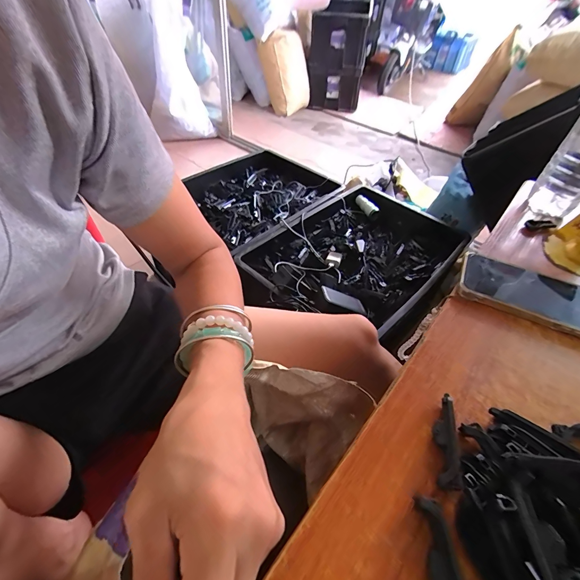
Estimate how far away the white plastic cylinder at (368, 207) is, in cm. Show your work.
Edge pixels: (356, 196), (377, 213)
Actual span ~ 9.0 cm
Span in the image = sqrt((377 - 356)**2 + (213 - 196)**2) = 27 px
Focal length ~ 320 px
Distance from the camera = focal length * actual span / span in the image = 320 * 9.0 / 27 = 106.7 cm
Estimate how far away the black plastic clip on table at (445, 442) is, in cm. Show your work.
Edge pixels: (444, 394), (454, 490)
Actual span ~ 7.6 cm
Span in the image = sqrt((454 - 444)**2 + (490 - 394)**2) = 97 px
Distance from the camera = focal length * actual span / span in the image = 320 * 7.6 / 97 = 25.1 cm
